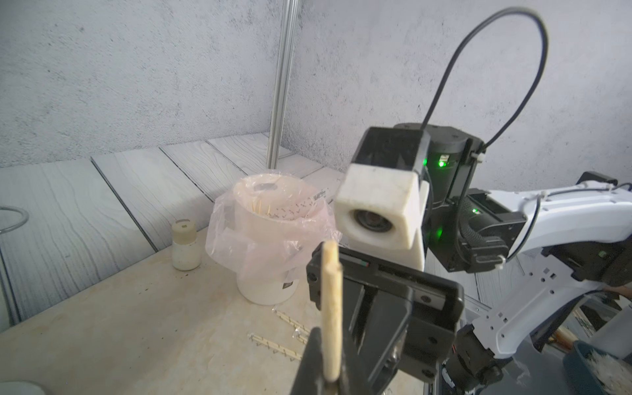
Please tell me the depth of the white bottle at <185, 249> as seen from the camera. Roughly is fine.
Roughly 51 cm.
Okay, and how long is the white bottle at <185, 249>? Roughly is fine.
Roughly 12 cm.
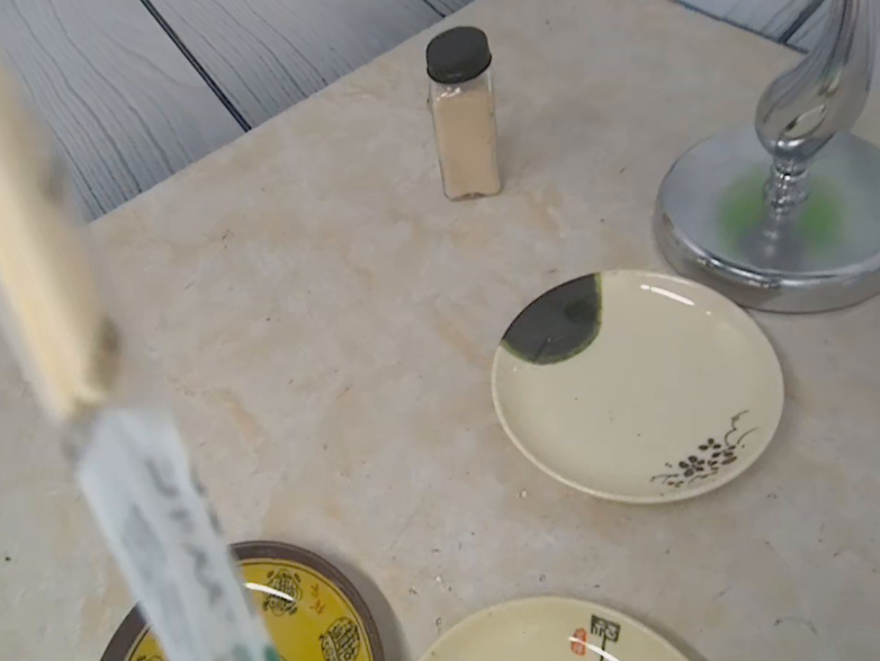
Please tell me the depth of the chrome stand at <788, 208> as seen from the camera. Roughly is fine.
Roughly 45 cm.
